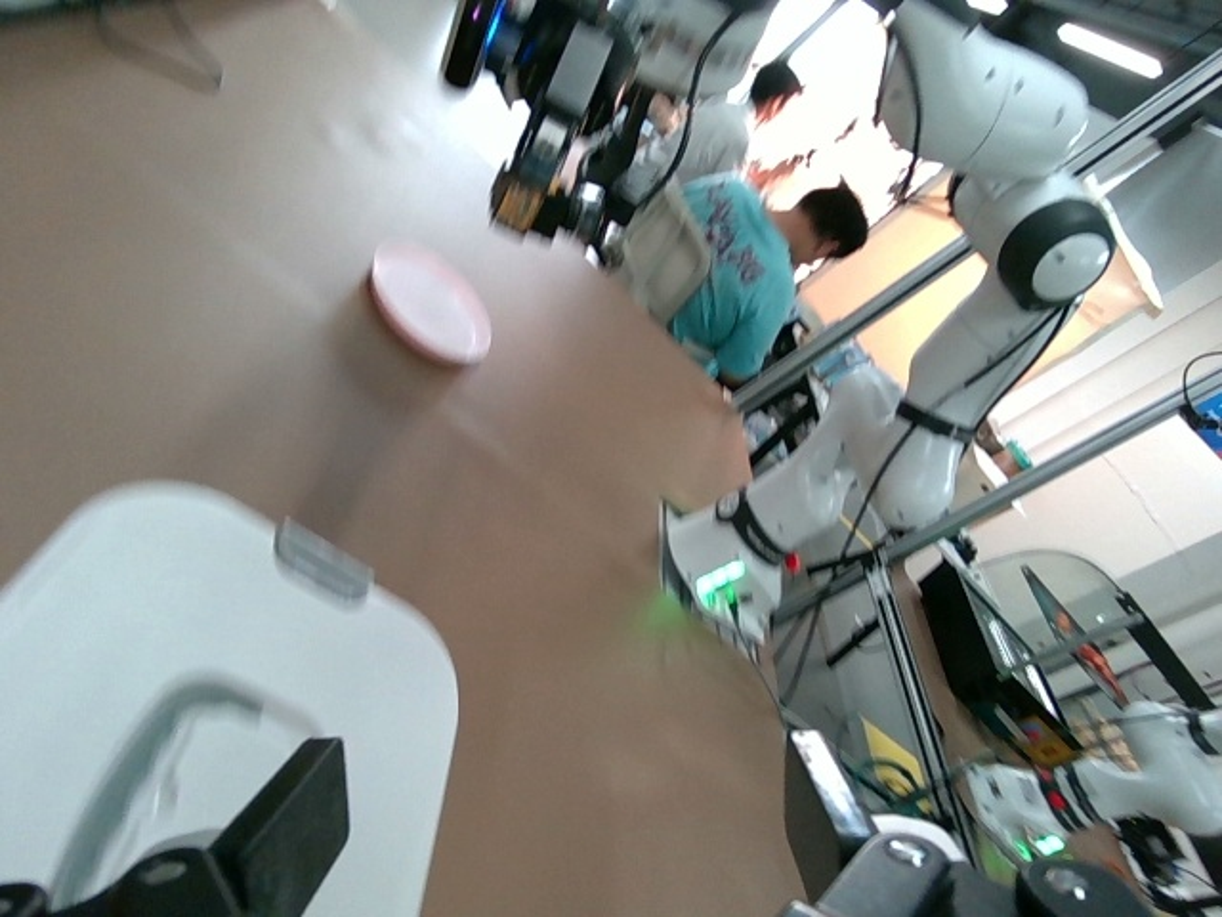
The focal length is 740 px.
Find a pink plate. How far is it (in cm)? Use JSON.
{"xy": [430, 306], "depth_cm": 96.2}
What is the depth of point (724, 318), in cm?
194.1
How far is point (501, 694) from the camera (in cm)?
70.2
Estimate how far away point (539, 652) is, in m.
0.773
